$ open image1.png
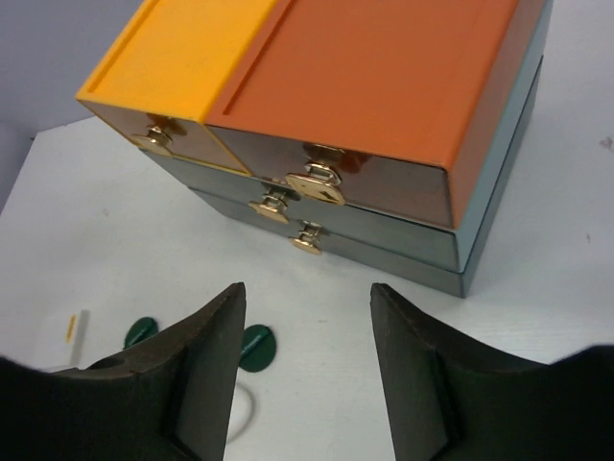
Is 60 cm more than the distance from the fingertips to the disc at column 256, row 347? Yes.
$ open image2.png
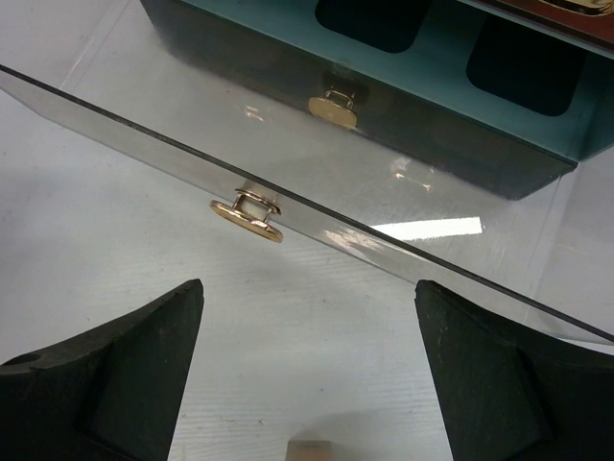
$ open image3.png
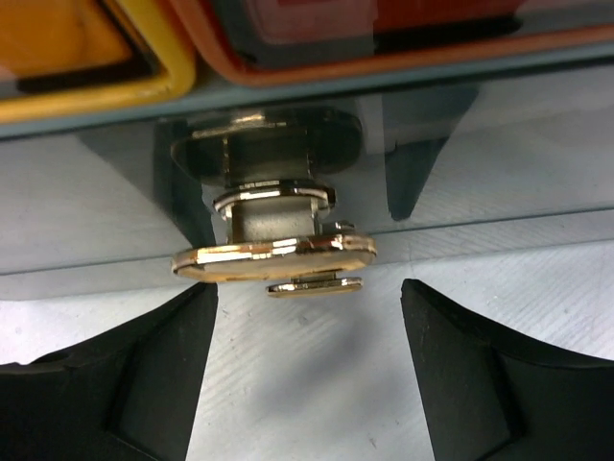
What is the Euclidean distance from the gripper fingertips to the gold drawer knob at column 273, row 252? About 8.1 cm.
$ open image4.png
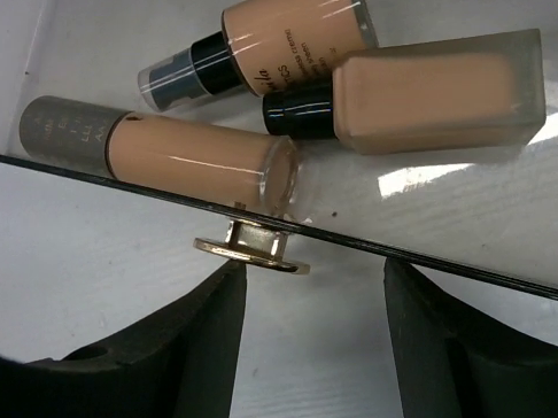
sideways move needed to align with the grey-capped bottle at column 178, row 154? Left 5.2 cm.
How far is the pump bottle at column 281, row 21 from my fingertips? About 9.0 cm.
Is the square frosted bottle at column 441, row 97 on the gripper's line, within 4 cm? No.
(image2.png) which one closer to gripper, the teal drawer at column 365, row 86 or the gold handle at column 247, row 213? The gold handle.
